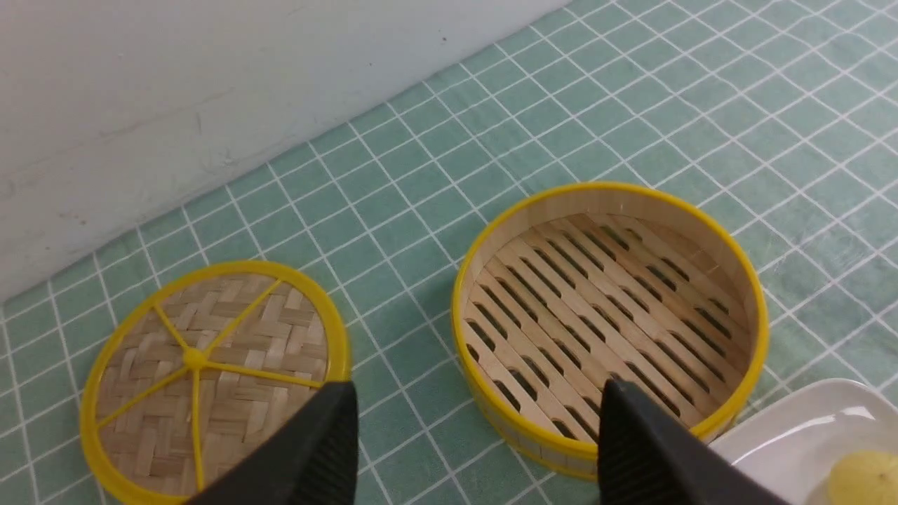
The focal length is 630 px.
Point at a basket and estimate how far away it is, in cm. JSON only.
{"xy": [606, 293], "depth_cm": 50.7}
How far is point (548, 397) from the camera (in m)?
0.467
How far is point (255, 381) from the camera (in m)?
0.508
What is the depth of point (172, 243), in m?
0.641
